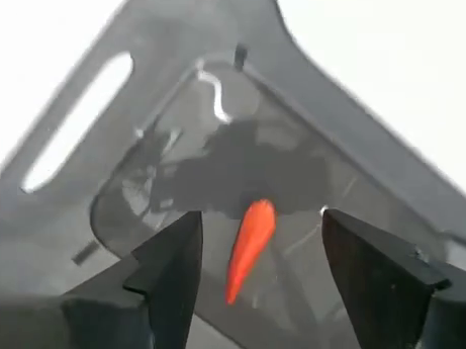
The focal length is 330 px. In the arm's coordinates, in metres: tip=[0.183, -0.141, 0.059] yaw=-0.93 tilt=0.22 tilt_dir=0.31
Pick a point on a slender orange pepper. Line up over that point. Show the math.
Slender orange pepper: pixel (258, 226)
Where the gripper would land: (240, 190)
Offset right in the picture ≈ 0.008 m
Offset up in the picture ≈ -0.016 m
Picture right, in the arm's axes = (cos(yaw), sin(yaw)) = (cos(-0.93), sin(-0.93)) = (0.598, -0.802)
Picture up, in the arm's axes = (-sin(yaw), cos(yaw)) = (0.802, 0.598)
Move = offset right × picture right + offset up × picture up = 0.008 × (0.598, -0.802) + (-0.016) × (0.802, 0.598) = (-0.008, -0.016) m
New position = tip + move = (0.183, -0.141) + (-0.008, -0.016) = (0.175, -0.157) m
Length of the move = √((-0.008)² + (-0.016)²) = 0.018 m
Lined up already (within 0.02 m)? 0.018 < 0.02, so yes
